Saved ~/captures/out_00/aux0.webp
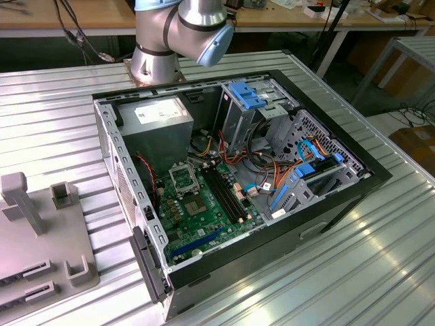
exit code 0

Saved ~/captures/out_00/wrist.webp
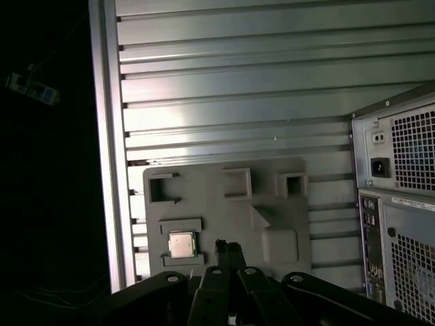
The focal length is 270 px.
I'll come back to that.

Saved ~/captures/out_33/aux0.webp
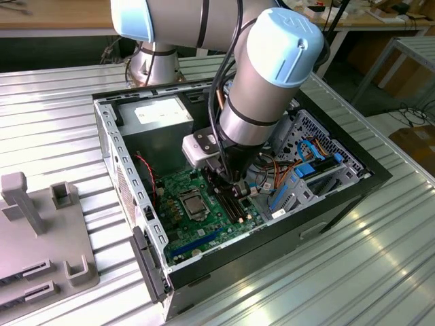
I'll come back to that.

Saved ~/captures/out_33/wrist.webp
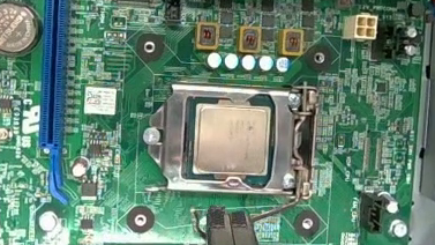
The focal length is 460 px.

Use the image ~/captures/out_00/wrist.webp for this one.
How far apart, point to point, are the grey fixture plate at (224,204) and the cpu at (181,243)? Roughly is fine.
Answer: 8 centimeters
